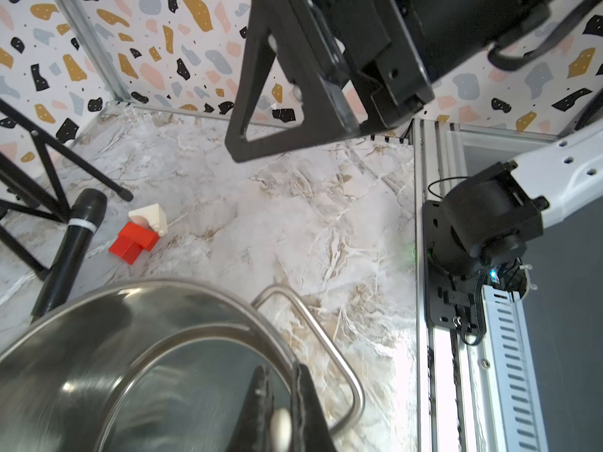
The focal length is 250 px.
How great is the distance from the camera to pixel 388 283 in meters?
0.382

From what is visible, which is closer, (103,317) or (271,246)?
(103,317)

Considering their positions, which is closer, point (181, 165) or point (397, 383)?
point (397, 383)

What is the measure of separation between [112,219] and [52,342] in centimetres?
29.8

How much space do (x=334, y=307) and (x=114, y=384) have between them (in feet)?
0.867

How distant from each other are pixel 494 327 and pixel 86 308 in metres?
0.459

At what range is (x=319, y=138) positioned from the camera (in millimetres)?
115

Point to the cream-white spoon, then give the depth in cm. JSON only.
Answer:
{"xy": [281, 426], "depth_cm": 7.3}

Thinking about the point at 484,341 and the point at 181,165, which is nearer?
the point at 484,341

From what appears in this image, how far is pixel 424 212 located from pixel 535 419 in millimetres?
273

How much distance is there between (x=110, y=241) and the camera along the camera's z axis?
1.307 feet

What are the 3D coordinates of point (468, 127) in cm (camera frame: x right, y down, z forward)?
(34.9, -19.3, 56.6)

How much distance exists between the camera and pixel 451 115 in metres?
0.562

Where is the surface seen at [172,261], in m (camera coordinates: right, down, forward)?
(-0.205, 0.054, 0.385)

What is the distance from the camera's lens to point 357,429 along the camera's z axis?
28.9cm

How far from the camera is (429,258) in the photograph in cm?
39.2

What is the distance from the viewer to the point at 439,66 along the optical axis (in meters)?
0.128

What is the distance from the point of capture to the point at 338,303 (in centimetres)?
36.4
